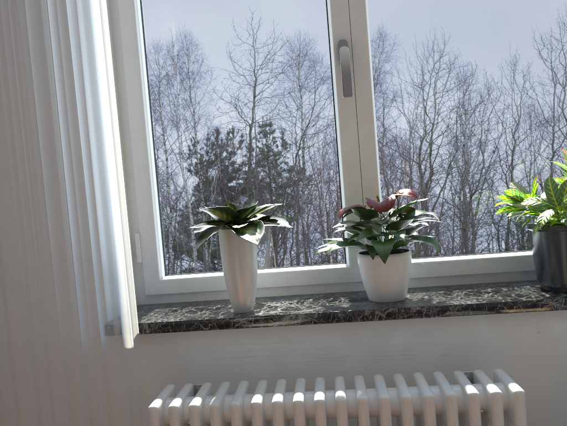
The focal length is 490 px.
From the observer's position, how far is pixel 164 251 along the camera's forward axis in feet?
5.35

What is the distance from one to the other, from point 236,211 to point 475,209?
757 millimetres

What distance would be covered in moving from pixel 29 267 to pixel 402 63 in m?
1.24

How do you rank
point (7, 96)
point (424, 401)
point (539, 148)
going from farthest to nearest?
point (539, 148) → point (7, 96) → point (424, 401)

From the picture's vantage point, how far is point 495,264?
1.50m

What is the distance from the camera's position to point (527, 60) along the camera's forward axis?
1500mm

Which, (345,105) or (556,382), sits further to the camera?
(345,105)

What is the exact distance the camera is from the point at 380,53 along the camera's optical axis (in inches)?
60.5

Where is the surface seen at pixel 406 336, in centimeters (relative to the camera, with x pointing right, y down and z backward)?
(33, 31, -132)

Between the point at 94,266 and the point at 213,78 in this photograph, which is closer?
the point at 94,266

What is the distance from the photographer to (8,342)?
133 centimetres

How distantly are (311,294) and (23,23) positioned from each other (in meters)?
1.11

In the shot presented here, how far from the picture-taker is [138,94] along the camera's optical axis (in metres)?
1.57

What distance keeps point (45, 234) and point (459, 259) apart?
120 centimetres

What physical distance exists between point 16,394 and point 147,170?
737 millimetres

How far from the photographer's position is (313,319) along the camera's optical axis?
1.31m

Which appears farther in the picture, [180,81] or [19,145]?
[180,81]

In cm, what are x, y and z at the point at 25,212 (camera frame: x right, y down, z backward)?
(-69, -3, -132)

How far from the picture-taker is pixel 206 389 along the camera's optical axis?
125cm

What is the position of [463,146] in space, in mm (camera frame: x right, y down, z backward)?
(562, -233, -1530)

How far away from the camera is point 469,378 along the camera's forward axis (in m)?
1.24

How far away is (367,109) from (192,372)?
93cm

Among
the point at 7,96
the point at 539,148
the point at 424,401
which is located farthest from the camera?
the point at 539,148
